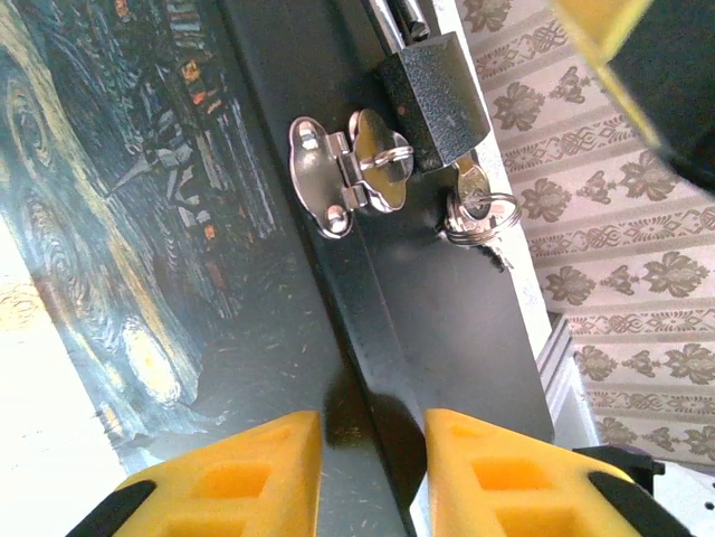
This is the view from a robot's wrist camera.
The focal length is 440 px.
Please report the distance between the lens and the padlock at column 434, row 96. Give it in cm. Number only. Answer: 11.4
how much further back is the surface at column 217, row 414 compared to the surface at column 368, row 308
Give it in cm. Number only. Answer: 3.6
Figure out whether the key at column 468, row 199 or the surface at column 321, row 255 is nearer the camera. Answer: surface at column 321, row 255
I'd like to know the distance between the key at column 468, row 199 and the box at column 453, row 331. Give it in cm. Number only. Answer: 3.8
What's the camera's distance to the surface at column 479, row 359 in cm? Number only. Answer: 13.1
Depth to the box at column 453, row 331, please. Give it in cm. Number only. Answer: 12.1
